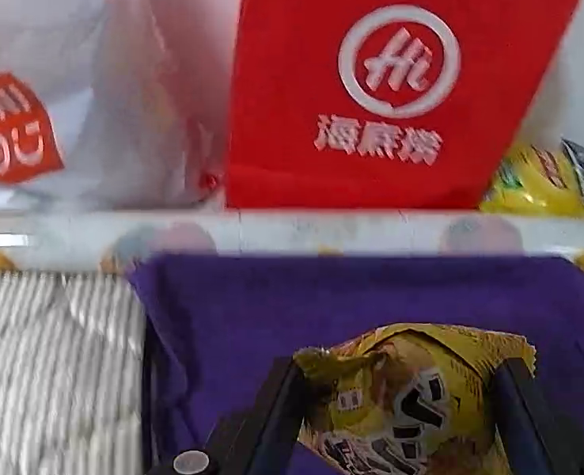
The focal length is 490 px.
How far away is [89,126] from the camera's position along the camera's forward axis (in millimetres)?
293

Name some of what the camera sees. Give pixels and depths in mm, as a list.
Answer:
- yellow snack packet [415,424]: 102 mm
- white Miniso plastic bag [4,52]: 238 mm
- purple cloth [376,298]: 344 mm
- patterned roll [249,242]: 331 mm
- red paper bag [392,52]: 311 mm

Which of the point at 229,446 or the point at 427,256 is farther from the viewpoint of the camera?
the point at 427,256

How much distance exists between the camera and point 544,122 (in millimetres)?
481

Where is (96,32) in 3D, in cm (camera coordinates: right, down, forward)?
(-12.3, -12.0, 25.8)

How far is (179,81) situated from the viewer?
368mm

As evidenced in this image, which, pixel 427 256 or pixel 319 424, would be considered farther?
pixel 427 256

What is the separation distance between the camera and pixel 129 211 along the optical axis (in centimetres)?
33.5

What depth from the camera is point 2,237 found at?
307mm

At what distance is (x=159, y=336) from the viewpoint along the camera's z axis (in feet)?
0.911

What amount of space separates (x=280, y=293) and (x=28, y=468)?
8.04 inches

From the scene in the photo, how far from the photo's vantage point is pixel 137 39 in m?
0.300

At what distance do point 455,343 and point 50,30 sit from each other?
26.8cm

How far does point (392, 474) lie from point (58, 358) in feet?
0.838

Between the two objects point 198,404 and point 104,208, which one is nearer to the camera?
point 198,404

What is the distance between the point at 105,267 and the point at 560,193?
426 mm

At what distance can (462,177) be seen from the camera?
38.2 centimetres

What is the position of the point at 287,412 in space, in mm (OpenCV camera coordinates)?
(-2, 36, 97)
